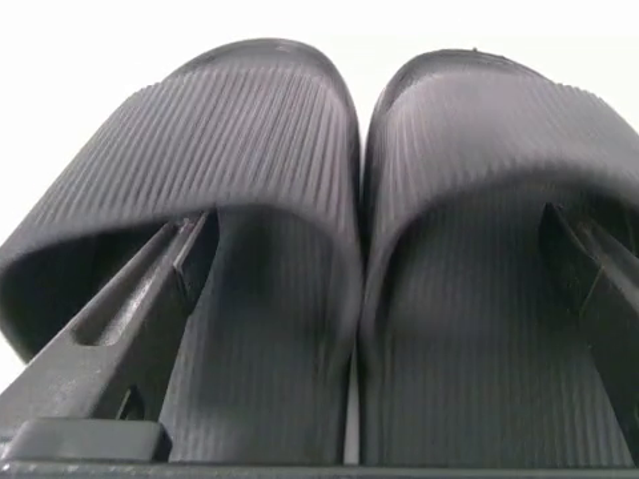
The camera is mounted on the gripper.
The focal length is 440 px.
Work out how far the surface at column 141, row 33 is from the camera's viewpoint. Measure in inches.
8.7 inches
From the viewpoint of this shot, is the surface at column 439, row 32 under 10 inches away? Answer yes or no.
yes
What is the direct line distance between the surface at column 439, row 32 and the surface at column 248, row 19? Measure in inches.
3.8 inches
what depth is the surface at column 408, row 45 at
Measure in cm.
20.7 centimeters
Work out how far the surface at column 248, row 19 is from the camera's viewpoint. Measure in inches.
8.8 inches
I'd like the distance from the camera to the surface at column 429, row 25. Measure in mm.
212 millimeters
